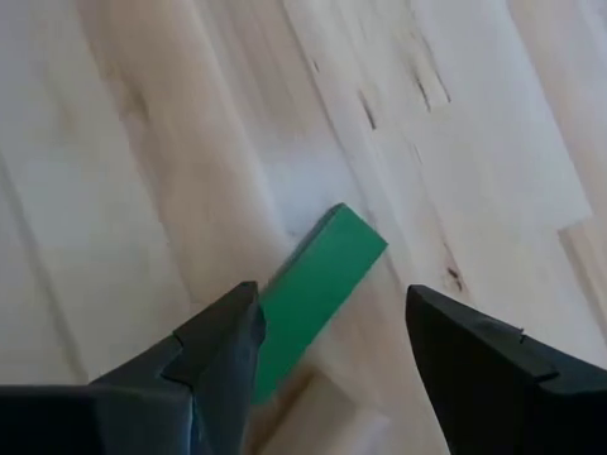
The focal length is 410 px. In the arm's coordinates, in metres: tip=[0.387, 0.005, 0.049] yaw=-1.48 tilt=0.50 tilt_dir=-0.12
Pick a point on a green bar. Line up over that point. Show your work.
Green bar: pixel (314, 295)
Going straight down, the gripper lands at: (317, 294)
Gap right in the picture ≈ -0.002 m
Gap up in the picture ≈ 0.000 m
Picture right, in the arm's axes = (cos(yaw), sin(yaw)) = (cos(-1.48), sin(-1.48)) = (0.091, -0.996)
Picture up, in the arm's axes = (-sin(yaw), cos(yaw)) = (0.996, 0.091)
Move = gap right × picture right + gap up × picture up = -0.002 × (0.091, -0.996) + 0.000 × (0.996, 0.091) = (0.000, 0.002) m
Goal = tip + move = (0.387, 0.005) + (0.000, 0.002) = (0.387, 0.007) m
Distance to move = √(0.000² + 0.002²) = 0.002 m
Lined up before moving (within 0.02 m)? 0.002 < 0.02, so yes
